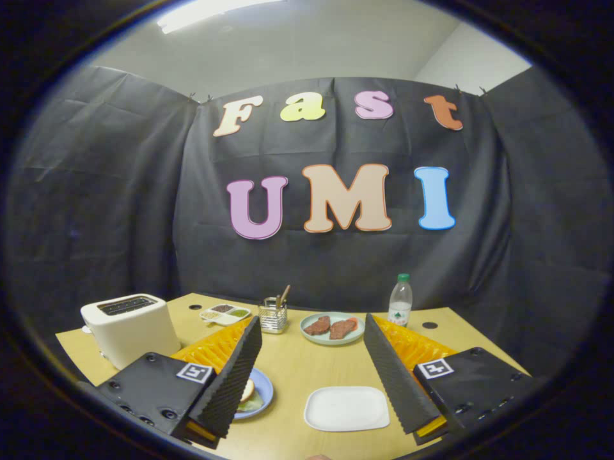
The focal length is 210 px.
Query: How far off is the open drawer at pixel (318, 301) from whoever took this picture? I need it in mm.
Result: No open drawer visible.
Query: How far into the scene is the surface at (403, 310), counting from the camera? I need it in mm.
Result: 492 mm.
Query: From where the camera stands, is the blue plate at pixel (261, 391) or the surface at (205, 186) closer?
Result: The blue plate at pixel (261, 391).
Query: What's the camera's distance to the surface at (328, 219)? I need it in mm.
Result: 911 mm.
